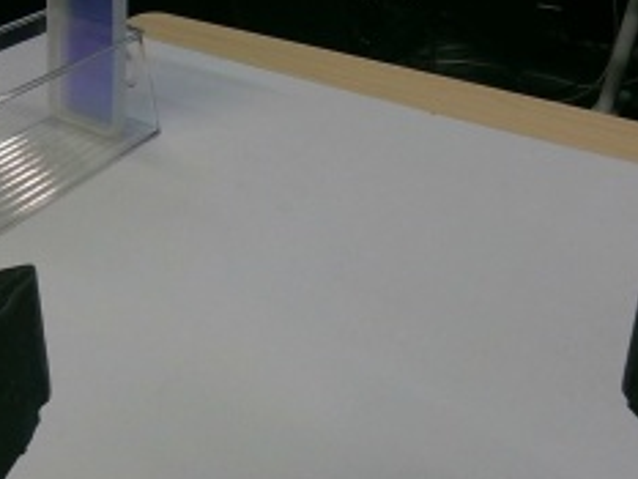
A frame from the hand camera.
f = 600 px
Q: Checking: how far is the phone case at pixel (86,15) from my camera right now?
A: 383 mm
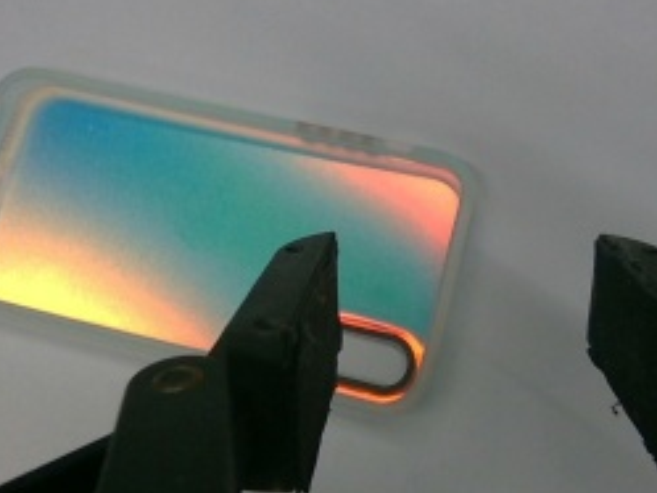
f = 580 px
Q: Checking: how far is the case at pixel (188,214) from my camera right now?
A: 178 mm
